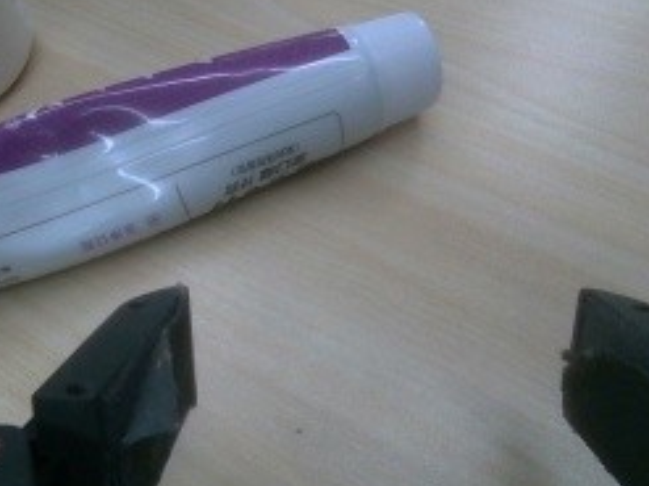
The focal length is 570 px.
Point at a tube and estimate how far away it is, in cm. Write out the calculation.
Pixel: (98, 193)
Edges: (73, 102), (124, 245)
Size in the image = √((124 - 73)² + (245 - 102)²) = 152 px
Actual size ≈ 3.5 cm
Distance from the camera = focal length · actual size / size in the image = 570 · 3.5 / 152 = 13.1 cm
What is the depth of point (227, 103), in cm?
13.7
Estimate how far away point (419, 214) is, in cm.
15.3
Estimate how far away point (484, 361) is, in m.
0.131
